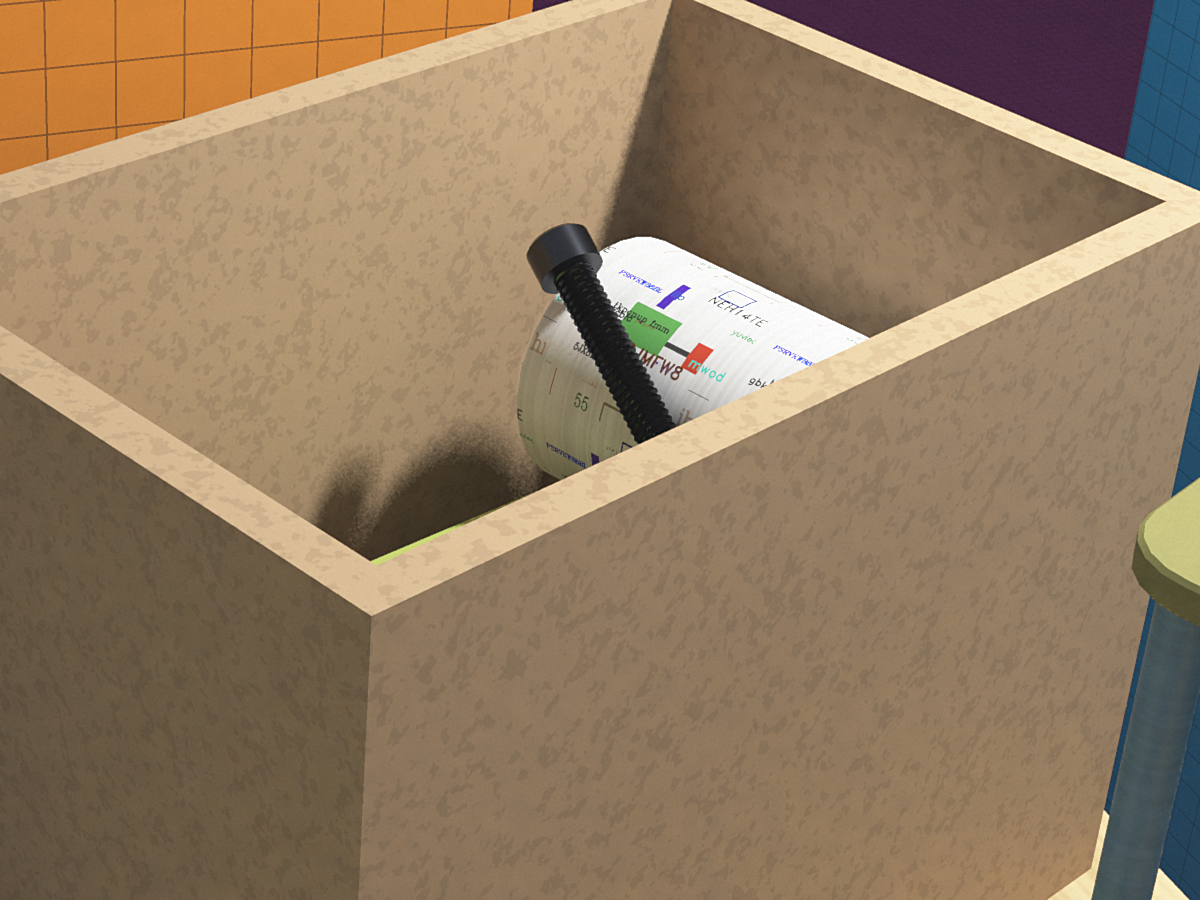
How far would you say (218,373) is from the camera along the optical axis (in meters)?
0.755

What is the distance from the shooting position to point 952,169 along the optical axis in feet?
2.549

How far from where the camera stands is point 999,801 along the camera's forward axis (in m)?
0.776

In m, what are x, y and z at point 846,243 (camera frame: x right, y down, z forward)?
(0.071, -0.060, 0.814)

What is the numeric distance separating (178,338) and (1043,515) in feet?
0.755

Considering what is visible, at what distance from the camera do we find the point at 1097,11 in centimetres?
355.7

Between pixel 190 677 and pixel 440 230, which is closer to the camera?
pixel 190 677

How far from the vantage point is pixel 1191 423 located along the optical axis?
1.259 metres

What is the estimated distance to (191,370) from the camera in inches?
29.40

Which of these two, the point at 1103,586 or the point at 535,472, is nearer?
the point at 1103,586

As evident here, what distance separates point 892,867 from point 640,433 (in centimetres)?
13.3

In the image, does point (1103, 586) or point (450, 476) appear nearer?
point (1103, 586)

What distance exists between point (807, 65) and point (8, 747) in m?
0.303

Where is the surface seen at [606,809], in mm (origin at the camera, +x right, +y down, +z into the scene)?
(1, 80, 628)

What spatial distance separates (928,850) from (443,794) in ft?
0.713

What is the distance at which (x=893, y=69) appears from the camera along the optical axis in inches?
31.17

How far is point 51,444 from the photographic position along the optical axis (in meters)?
0.600

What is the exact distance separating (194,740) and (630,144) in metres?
0.306

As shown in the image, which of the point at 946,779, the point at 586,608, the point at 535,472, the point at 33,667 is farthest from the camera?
the point at 535,472

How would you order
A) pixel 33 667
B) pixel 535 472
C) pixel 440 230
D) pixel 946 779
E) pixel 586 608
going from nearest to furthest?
pixel 586 608 < pixel 33 667 < pixel 946 779 < pixel 440 230 < pixel 535 472

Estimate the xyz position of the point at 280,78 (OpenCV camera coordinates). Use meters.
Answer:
(-0.132, -0.154, 1.163)

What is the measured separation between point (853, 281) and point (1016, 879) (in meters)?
0.178

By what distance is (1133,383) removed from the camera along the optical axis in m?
0.731
